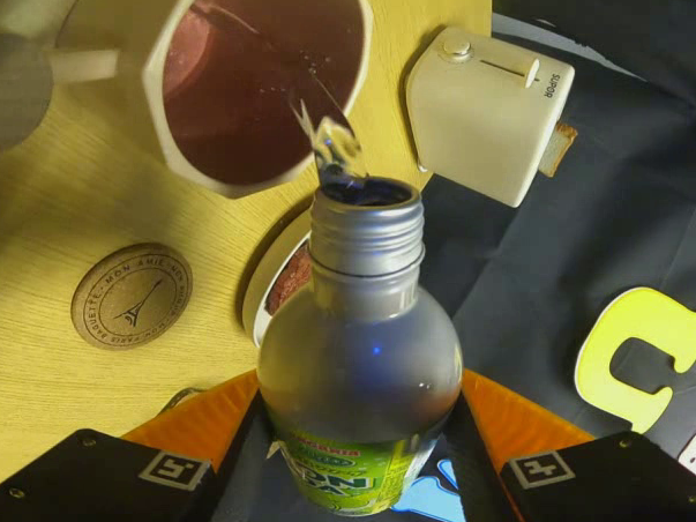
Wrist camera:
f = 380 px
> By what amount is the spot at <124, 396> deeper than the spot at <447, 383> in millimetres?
164 mm.
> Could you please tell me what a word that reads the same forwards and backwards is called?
It is called a palindrome.
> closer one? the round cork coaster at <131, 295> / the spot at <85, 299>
The spot at <85, 299>.
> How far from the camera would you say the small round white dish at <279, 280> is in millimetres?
343 mm.
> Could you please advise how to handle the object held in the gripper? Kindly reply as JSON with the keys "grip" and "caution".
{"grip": "Hold it steadily around the body and keep it upright", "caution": "It is open and being filled, so avoid tilting or squeezing it"}
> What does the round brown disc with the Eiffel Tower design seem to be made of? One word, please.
Cork
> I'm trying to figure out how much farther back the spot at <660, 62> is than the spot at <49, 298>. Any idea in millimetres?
359 mm.
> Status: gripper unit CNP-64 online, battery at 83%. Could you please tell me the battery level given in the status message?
The battery level is 83%.
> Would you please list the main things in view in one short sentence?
I can see a silver bottle with a green label, a pale container pouring liquid, a toaster with bread, a round coaster, a dish and a yellow shape.
